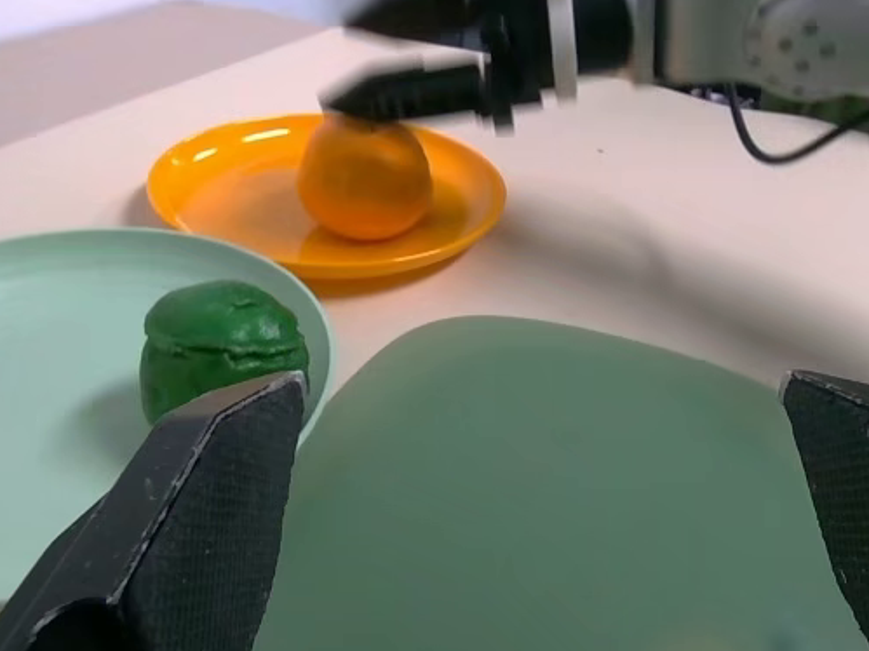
Jaw opening for the orange? In cm, please. Return JSON.
Answer: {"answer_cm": 7.0}
between the bumpy green ball and the orange which is further from camera
Return JSON.
Answer: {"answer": "orange"}
How far is the bumpy green ball @ column 216, row 333 to the orange @ column 364, row 176? In cm, please. Return JSON.
Answer: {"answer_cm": 15.0}
